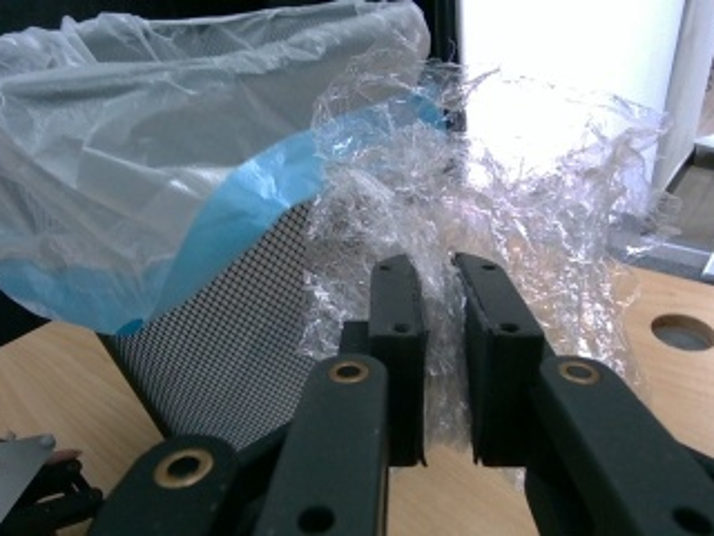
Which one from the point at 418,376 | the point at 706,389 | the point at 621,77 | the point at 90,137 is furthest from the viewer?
the point at 621,77

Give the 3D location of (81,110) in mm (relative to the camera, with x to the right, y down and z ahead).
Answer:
(-87, -50, 159)

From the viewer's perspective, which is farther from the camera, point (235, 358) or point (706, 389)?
point (706, 389)

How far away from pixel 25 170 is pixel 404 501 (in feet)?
0.878

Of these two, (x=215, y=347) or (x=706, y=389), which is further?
(x=706, y=389)

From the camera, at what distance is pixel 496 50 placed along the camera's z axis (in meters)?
1.631

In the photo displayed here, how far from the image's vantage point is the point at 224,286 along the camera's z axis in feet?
0.754

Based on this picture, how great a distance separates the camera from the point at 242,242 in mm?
155

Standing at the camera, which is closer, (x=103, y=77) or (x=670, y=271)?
(x=103, y=77)

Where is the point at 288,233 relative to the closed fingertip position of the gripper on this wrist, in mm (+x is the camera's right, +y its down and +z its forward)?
(-47, -22, 111)

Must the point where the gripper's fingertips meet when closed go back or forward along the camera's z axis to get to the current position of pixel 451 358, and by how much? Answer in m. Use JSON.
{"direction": "back", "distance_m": 0.019}

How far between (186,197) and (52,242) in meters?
0.092

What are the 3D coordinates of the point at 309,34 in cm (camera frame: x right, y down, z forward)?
(-1.6, -8.1, 17.0)

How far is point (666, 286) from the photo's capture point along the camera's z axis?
0.444 metres

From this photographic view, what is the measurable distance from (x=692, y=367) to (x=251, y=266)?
1.133 ft

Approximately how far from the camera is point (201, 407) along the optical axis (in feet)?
0.912

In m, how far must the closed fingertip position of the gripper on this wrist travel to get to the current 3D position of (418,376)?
0.036

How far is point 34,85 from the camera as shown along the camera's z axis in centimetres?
16.3

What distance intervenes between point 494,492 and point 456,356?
252 millimetres

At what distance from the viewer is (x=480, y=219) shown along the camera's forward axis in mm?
116

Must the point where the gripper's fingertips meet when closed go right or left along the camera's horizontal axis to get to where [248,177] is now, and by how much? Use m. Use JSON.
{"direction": "left", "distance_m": 0.049}

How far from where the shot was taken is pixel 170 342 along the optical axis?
25.0 centimetres

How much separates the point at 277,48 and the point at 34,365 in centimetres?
46.9

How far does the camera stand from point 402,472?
326 mm

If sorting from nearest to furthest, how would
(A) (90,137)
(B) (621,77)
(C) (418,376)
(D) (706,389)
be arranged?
(C) (418,376), (A) (90,137), (D) (706,389), (B) (621,77)

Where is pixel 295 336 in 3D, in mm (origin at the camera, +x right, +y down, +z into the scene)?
(-31, 35, 254)

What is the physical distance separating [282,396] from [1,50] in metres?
0.239
